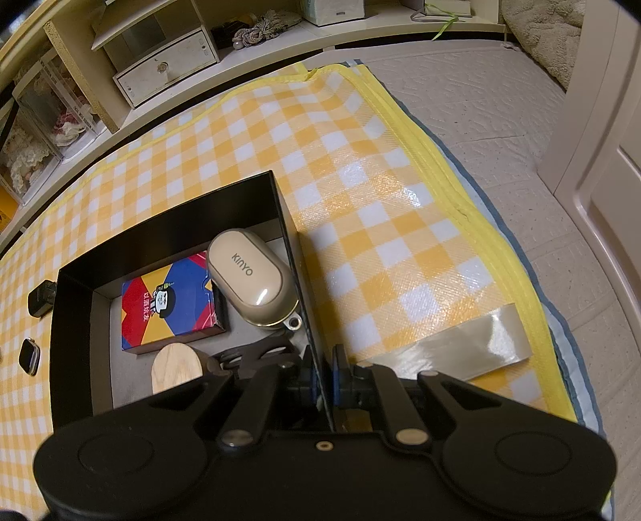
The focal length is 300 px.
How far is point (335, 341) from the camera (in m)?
0.18
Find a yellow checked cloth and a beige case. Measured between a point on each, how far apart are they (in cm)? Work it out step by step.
Yellow checked cloth: pixel (401, 259), depth ≈ 18.4 cm
Beige case: pixel (248, 272), depth ≈ 17.0 cm
Gap in the image plane ≈ 9.3 cm
Depth gap = 18.4 - 17.0 = 1.4 cm
Total distance = √(gap in the image plane² + depth gap²) = √(9.3² + 1.4²) = 9.4 cm
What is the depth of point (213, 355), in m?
0.18
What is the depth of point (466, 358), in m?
0.14
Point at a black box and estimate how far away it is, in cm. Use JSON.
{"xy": [92, 279], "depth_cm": 19.3}
